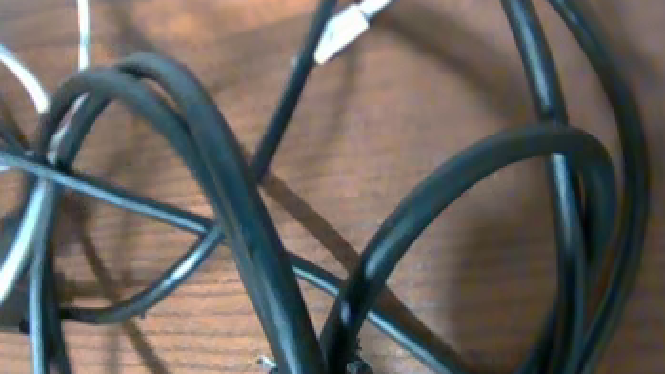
camera-to-point (437, 50) distance ... 15.8 centimeters
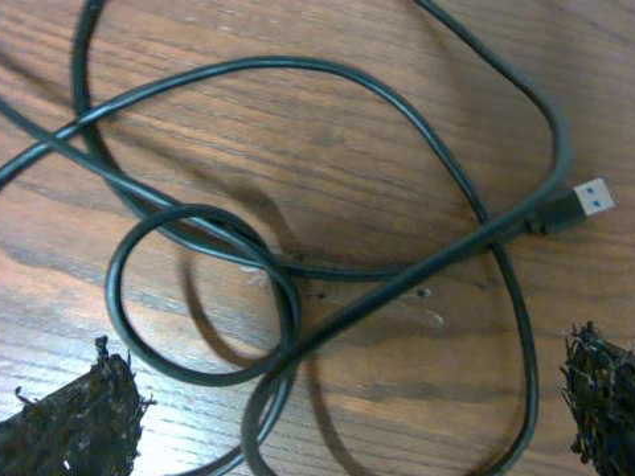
camera-to-point (326, 163) distance ... 17.8 centimeters
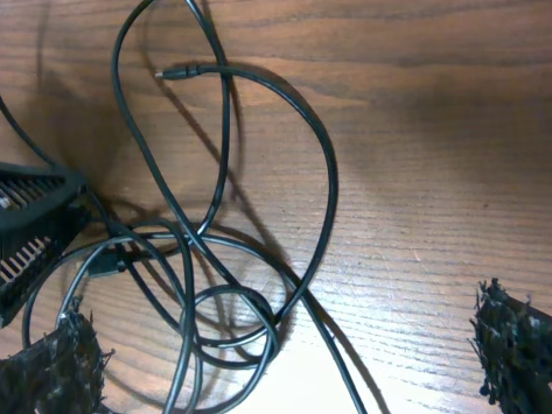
camera-to-point (372, 226) distance ... 20.4 centimeters
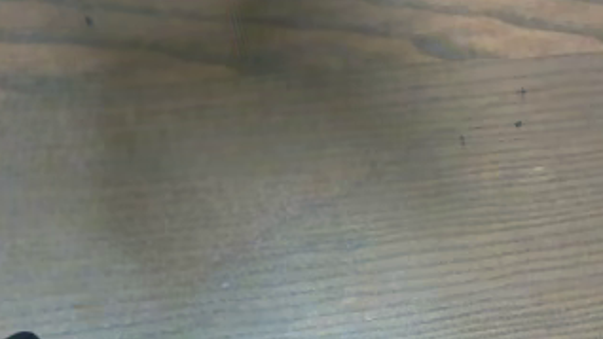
camera-to-point (21, 231) distance ... 23.5 centimeters
